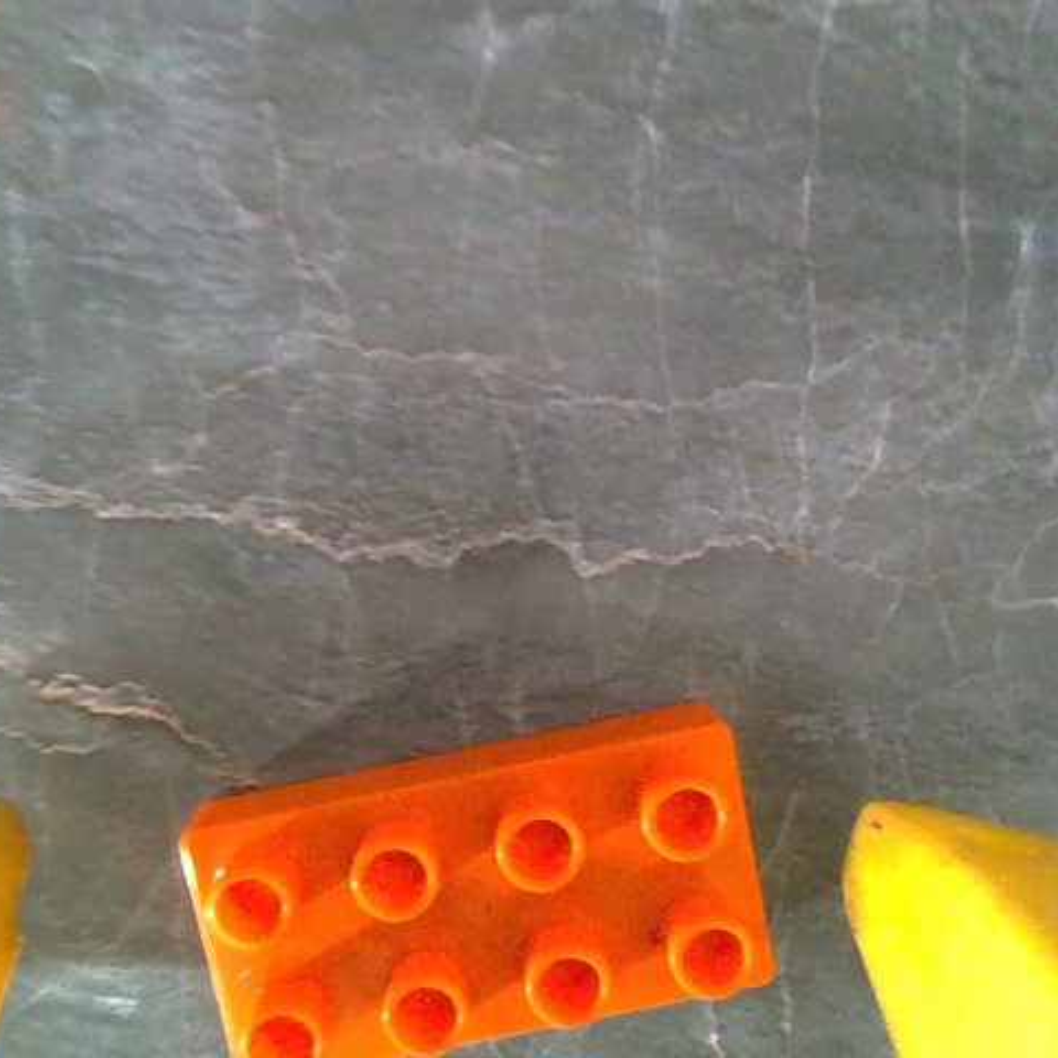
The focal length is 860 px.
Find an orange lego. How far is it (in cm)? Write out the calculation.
Location: (563, 880)
Edges: (208, 952), (748, 841)
Size in the image = √((748 - 208)² + (952 - 841)²) = 551 px
Real size ≈ 6.1 cm
Depth = focal length × real size / size in the image = 860 × 6.1 / 551 = 9.5 cm
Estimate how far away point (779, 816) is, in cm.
10.6
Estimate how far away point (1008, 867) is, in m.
0.075
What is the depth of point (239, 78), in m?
0.100
